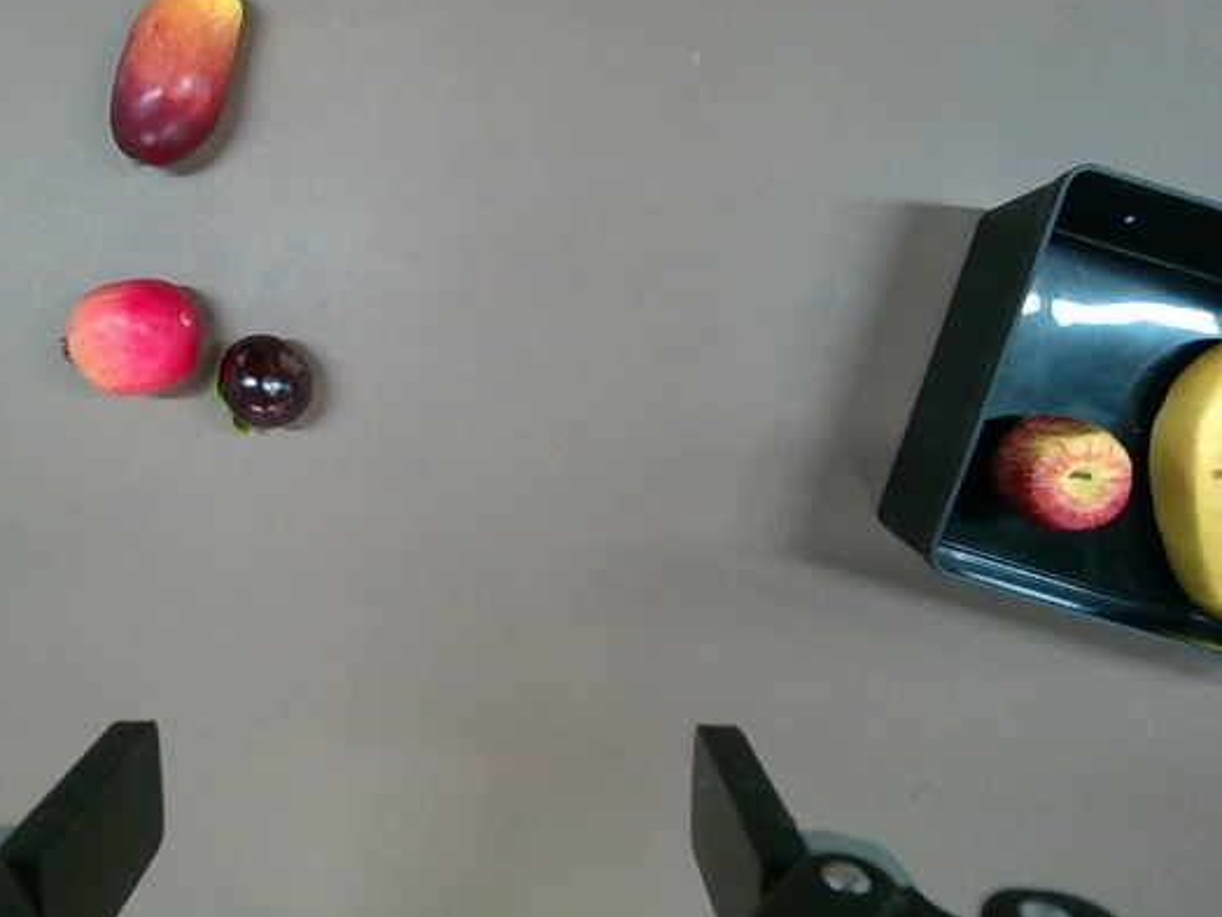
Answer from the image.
Input: Which way would you flick the apple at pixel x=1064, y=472, left or right from the camera's view, to shrink its gap to the dark plum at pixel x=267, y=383?
A: right B: left
Output: B
Input: Scanning the picture left to right like English text, which would you reach first, the dark plum or the banana?
A: the banana B: the dark plum
Output: B
Input: If the apple were dragged vertically to the bottom of the photo, would the bottom-left quarter contain it?
A: yes B: no
Output: B
Input: If you push the banana toward the centre of the photo, on which side of it are you, right or left?
A: right B: left
Output: A
